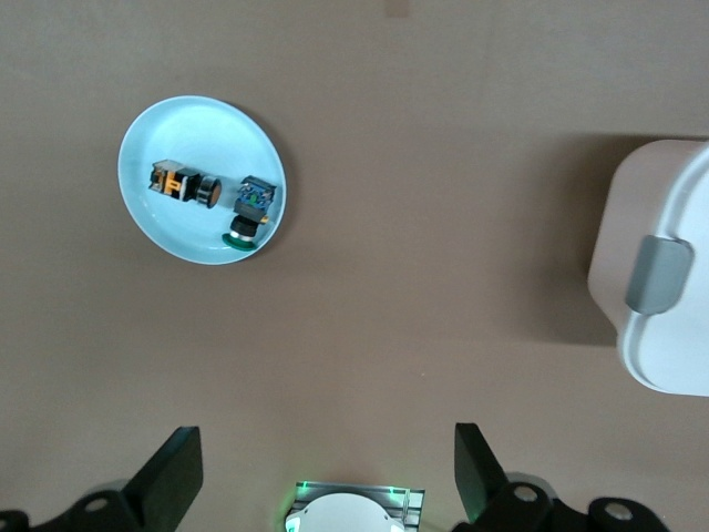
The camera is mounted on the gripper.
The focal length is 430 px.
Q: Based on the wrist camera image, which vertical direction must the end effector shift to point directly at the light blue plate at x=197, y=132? up
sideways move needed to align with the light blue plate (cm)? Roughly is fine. 16cm to the left
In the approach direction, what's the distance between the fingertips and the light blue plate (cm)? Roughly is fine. 32cm
